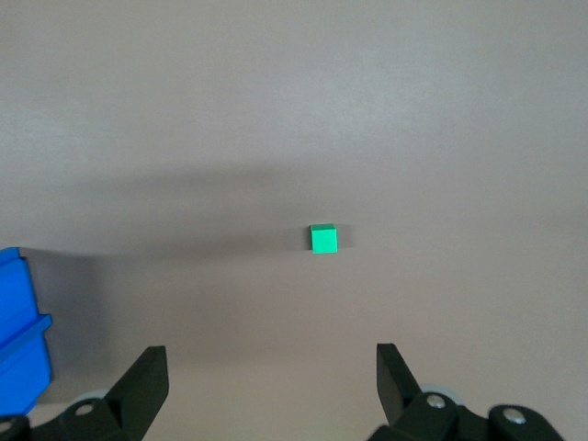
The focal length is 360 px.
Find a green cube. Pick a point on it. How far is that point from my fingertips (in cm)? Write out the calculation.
Where the fingertips would meet: at (272, 351), depth ≈ 16.4 cm
Green cube: at (323, 234), depth ≈ 51.0 cm
Ahead = object depth − fingertip depth = 51.0 − 16.4 = 34.6 cm
Right of the fingertips ≈ 5.0 cm
Down from the fingertips ≈ -4.1 cm
Straight-line distance = √(ahead² + right² + down²) = √(34.6² + 5.0² + (-4.1)²) = 35.2 cm
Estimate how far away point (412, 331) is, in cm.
58.2
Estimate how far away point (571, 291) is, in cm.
56.5
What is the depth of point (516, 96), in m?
0.49
